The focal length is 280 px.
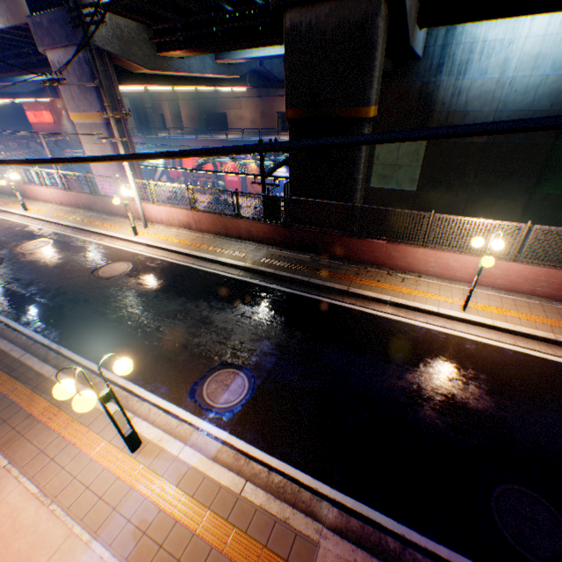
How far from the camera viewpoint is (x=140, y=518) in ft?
14.5

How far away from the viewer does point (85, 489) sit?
15.7 ft

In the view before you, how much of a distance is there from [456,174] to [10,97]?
50930 millimetres

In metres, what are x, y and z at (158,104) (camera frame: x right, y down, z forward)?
(-27.19, -39.28, 62.38)

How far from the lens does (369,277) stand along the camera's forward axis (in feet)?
32.9

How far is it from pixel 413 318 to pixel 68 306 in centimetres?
1121

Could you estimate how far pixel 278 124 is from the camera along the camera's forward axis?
5341 centimetres

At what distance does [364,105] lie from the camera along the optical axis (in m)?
9.65

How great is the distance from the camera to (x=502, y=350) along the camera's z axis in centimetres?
729

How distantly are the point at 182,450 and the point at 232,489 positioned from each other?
1.22 meters

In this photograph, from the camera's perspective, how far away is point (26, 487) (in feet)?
15.8

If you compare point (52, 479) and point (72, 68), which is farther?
point (72, 68)

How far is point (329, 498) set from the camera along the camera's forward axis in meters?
4.73

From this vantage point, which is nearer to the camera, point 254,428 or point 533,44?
point 254,428

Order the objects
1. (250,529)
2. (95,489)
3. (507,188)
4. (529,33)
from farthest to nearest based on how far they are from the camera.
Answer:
(507,188)
(529,33)
(95,489)
(250,529)

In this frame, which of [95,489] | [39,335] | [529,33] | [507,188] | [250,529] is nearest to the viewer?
[250,529]

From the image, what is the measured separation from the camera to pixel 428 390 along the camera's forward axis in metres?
6.39

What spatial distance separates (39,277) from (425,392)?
46.0ft

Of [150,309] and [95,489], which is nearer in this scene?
[95,489]

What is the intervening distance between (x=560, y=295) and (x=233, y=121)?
60.6 m

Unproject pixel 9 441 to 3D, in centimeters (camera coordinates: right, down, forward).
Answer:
(-533, 314, 551)

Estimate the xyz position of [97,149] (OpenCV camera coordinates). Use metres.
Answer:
(-10.94, -7.80, 16.70)

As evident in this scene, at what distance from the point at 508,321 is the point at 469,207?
1285cm
